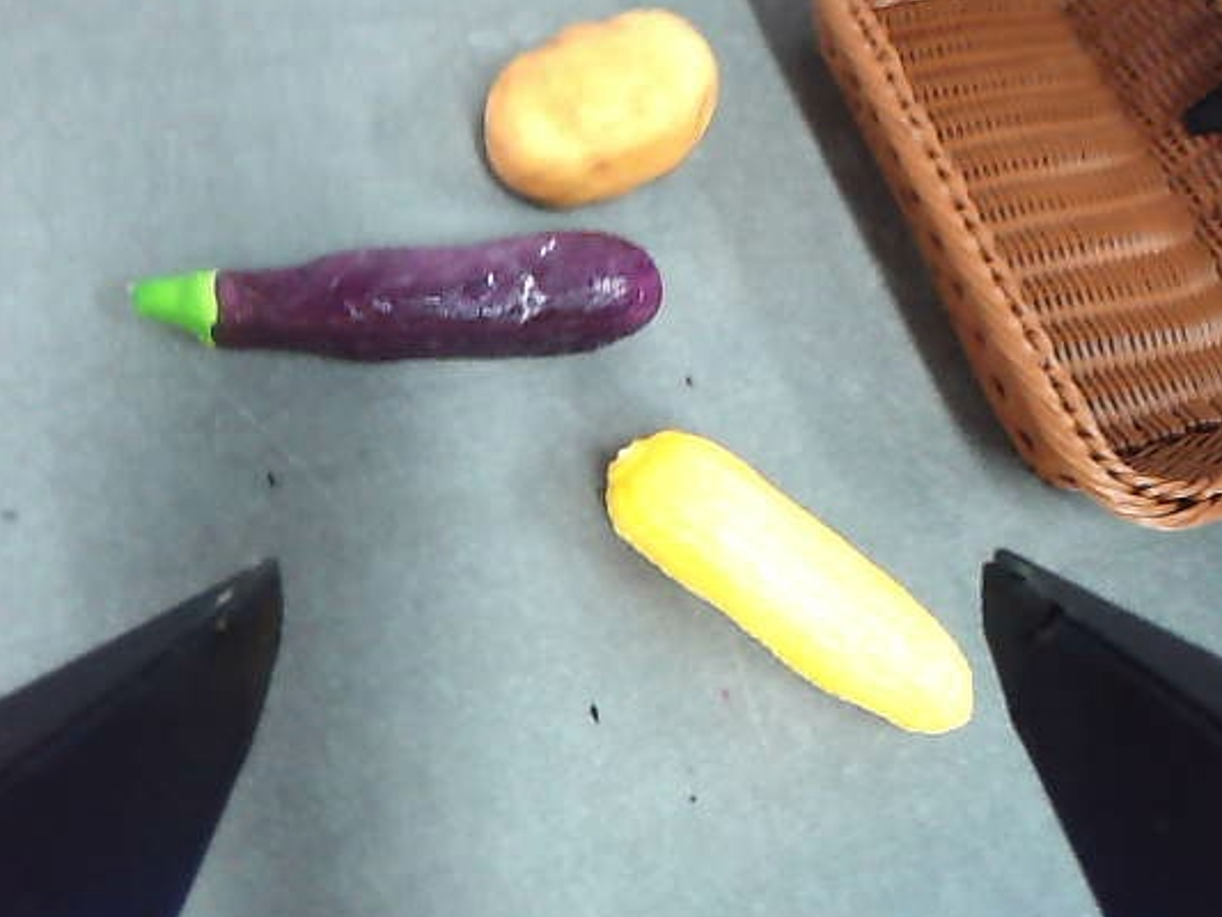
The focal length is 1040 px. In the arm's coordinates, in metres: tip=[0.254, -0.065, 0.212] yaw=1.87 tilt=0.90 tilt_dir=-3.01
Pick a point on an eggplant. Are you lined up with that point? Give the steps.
Eggplant: at (560, 292)
Where the gripper would land if lowered vertically: (495, 812)
Error right in the image ~ 0.007 m
Error up in the image ~ 0.154 m
Image right, in the arm's axes = (cos(yaw), sin(yaw)) = (cos(1.87), sin(1.87)) = (-0.295, 0.956)
Image up, in the arm's axes = (-sin(yaw), cos(yaw)) = (-0.956, -0.295)
Move = error right * image right + error up * image up = 0.007 * (-0.295, 0.956) + 0.154 * (-0.956, -0.295) = (-0.149, -0.039) m
New position = tip + move = (0.254, -0.065) + (-0.149, -0.039) = (0.105, -0.104) m
Length of the move = sqrt((-0.149)**2 + (-0.039)**2) = 0.154 m
Lined up (within 0.02 m)? 0.154 >= 0.02, so no
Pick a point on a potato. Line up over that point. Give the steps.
Potato: at (601, 108)
Where the gripper would land if lowered vertically: (495, 812)
Error right in the image ~ 0.017 m
Error up in the image ~ 0.220 m
Image right, in the arm's axes = (cos(yaw), sin(yaw)) = (cos(1.87), sin(1.87)) = (-0.295, 0.956)
Image up, in the arm's axes = (-sin(yaw), cos(yaw)) = (-0.956, -0.295)
Move = error right * image right + error up * image up = 0.017 * (-0.295, 0.956) + 0.220 * (-0.956, -0.295) = (-0.215, -0.049) m
New position = tip + move = (0.254, -0.065) + (-0.215, -0.049) = (0.039, -0.114) m
Length of the move = sqrt((-0.215)**2 + (-0.049)**2) = 0.221 m
Lined up before the move (within 0.02 m)? 0.221 >= 0.02, so no
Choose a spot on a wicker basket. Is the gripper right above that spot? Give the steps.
Wicker basket: at (1147, 280)
Where the gripper would land if lowered vertically: (495, 812)
Error right in the image ~ 0.262 m
Error up in the image ~ 0.216 m
Image right, in the arm's axes = (cos(yaw), sin(yaw)) = (cos(1.87), sin(1.87)) = (-0.295, 0.956)
Image up, in the arm's axes = (-sin(yaw), cos(yaw)) = (-0.956, -0.295)
Move = error right * image right + error up * image up = 0.262 * (-0.295, 0.956) + 0.216 * (-0.956, -0.295) = (-0.284, 0.187) m
New position = tip + move = (0.254, -0.065) + (-0.284, 0.187) = (-0.030, 0.122) m
Length of the move = sqrt((-0.284)**2 + 0.187**2) = 0.340 m
Lined up (within 0.02 m)? 0.340 >= 0.02, so no
